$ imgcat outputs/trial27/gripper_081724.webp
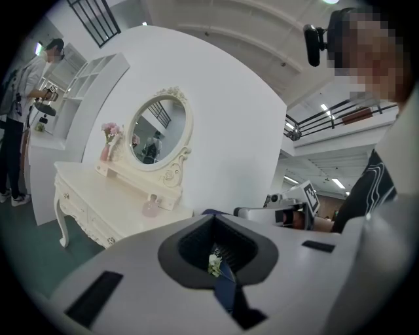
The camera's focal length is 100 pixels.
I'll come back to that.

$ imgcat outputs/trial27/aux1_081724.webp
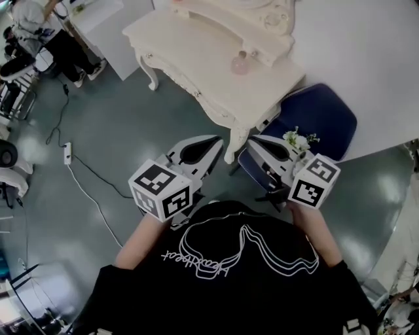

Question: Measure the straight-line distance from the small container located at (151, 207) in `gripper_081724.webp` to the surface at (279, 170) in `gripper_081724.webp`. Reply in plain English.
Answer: The small container located at (151, 207) in `gripper_081724.webp` and the surface at (279, 170) in `gripper_081724.webp` are 193.4 inches apart.

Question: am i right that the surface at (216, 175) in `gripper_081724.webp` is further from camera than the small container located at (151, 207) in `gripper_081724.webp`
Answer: yes

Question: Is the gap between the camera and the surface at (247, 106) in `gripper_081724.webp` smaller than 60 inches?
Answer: yes

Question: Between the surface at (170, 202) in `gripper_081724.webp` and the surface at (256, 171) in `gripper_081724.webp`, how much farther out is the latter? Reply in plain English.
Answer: Measured from the camera, the surface at (256, 171) in `gripper_081724.webp` sits behind the surface at (170, 202) in `gripper_081724.webp` by 8.6 inches.

